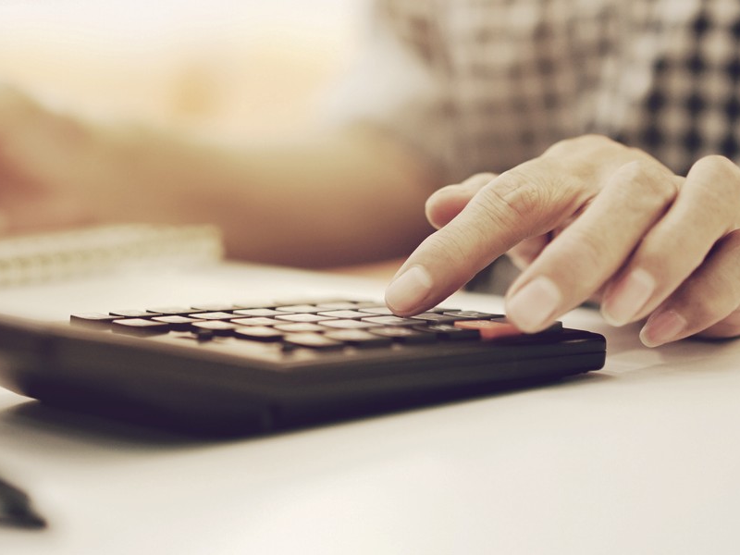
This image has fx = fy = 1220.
### Which of the two, the black calculator at (230, 359) or the calculator keypad, is further from the camera?
The calculator keypad

### If you measured the calculator keypad with a tape, what would you get along its longest side (cm)? No need to be exact.
11 cm

### Based on this photo, what's the distance between the black calculator at (230, 359) and the calculator keypad at (307, 324) (cm)? No need to be exact.
5 cm

